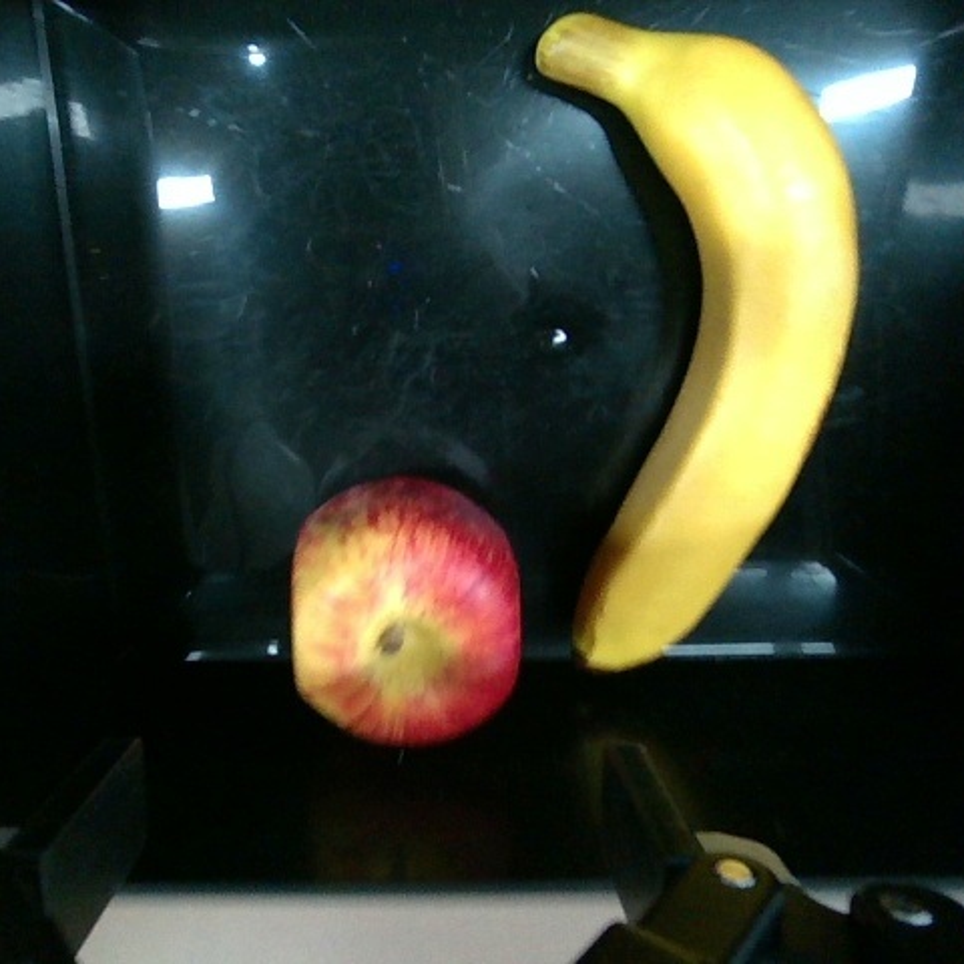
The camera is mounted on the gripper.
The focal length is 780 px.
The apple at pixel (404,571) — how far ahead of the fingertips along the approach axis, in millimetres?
35

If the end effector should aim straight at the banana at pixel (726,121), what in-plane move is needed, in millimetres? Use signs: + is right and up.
86, 152

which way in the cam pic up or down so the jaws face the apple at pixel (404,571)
up

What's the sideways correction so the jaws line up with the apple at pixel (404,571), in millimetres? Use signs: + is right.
6

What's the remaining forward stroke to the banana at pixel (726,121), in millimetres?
43

